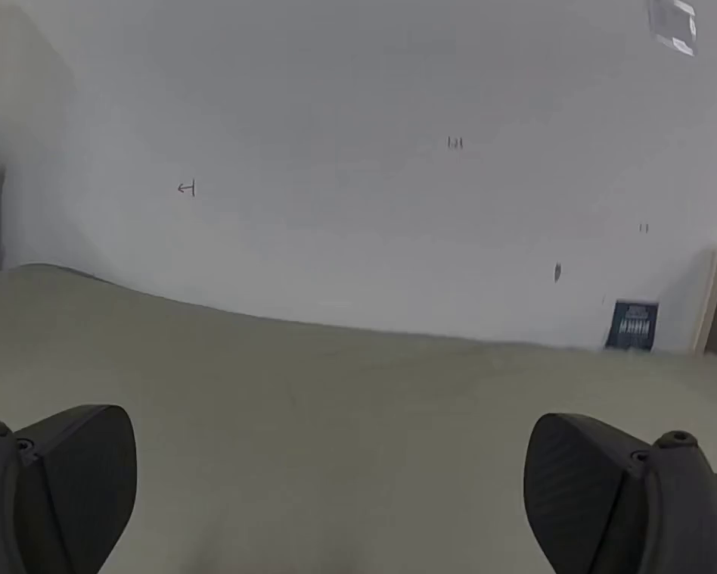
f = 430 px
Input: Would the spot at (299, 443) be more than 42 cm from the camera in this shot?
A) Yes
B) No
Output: A)
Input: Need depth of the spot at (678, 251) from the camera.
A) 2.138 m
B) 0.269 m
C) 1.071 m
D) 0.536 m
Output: C)
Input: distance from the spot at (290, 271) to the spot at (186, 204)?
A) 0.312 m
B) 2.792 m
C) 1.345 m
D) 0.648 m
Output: A)
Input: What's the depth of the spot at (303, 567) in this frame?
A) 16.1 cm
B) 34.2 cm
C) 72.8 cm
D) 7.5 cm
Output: B)
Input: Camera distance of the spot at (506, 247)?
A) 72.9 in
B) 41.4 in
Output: B)
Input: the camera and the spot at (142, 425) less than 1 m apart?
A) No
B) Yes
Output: B)
